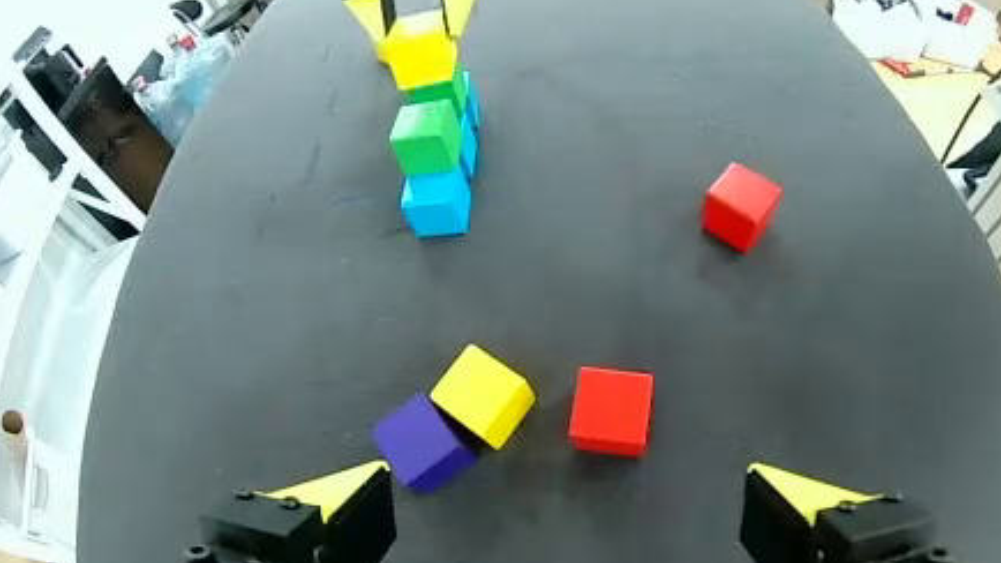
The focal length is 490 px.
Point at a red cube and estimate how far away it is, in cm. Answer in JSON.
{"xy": [612, 409], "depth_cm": 18.8}
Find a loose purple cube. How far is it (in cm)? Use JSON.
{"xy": [423, 439], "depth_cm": 18.8}
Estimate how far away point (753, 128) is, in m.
0.296
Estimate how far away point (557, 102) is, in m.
0.324
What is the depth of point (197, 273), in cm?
28.9
